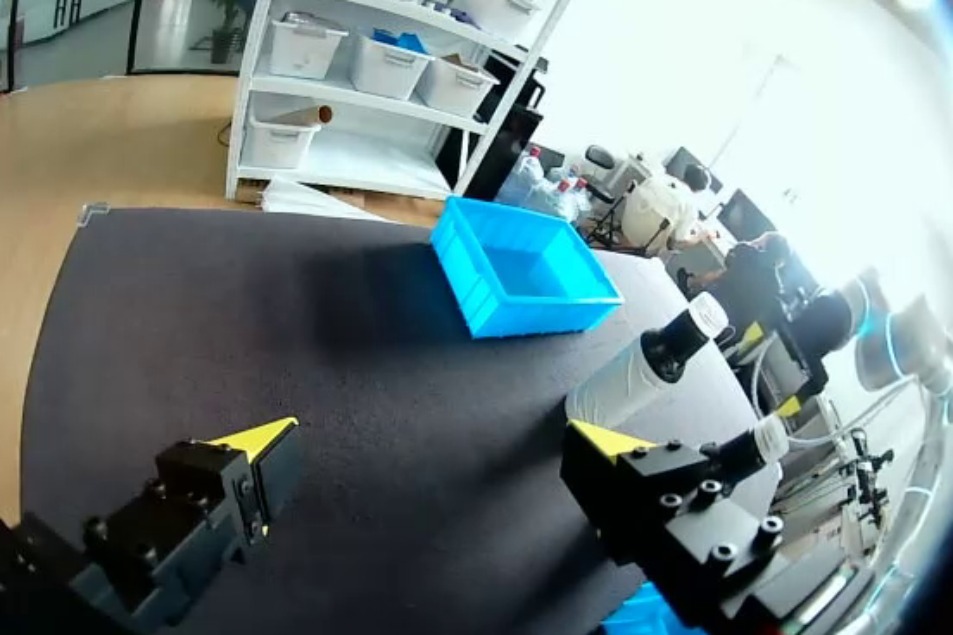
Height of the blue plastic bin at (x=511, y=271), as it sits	7.2 cm.
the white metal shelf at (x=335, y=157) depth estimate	154.8 cm.
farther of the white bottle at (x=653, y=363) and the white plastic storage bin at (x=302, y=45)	The white plastic storage bin.
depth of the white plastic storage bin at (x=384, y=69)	116.2 cm.
